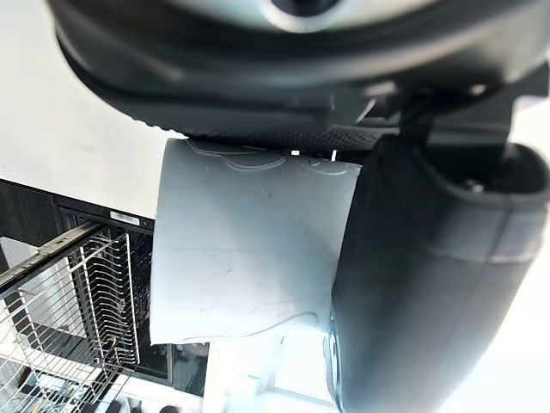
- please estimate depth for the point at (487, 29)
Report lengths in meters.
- 0.035 m
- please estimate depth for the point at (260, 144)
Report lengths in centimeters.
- 7.8 cm
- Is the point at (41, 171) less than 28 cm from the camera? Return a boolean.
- False
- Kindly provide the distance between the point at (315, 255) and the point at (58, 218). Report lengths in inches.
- 25.6 in
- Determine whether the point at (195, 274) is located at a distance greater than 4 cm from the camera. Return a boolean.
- True
